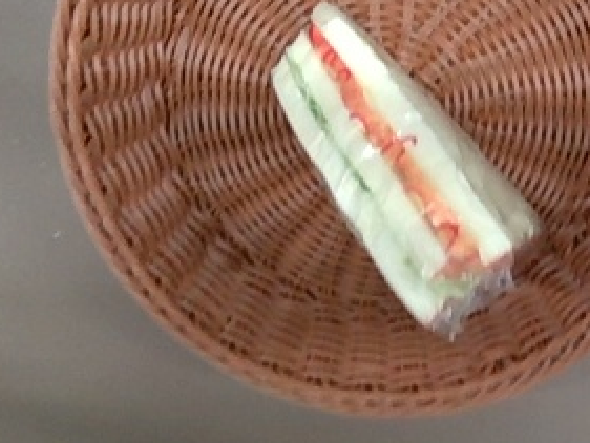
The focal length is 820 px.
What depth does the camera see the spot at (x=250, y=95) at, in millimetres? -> 402 millimetres.
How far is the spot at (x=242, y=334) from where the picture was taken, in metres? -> 0.411 metres.
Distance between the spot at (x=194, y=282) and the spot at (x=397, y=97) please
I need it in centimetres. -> 14.7 centimetres.
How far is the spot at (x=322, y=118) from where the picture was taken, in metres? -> 0.354 metres.
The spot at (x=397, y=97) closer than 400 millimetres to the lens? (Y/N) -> Y.
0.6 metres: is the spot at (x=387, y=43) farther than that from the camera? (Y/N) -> N.
